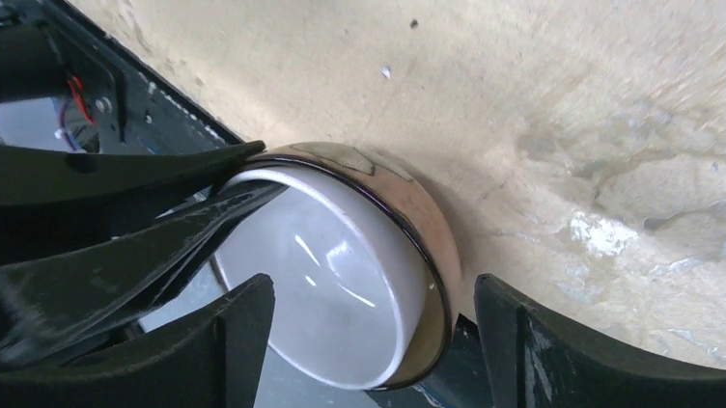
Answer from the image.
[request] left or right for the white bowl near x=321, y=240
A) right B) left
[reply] B) left
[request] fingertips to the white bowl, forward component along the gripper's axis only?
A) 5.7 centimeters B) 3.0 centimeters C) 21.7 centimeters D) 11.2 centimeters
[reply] A) 5.7 centimeters
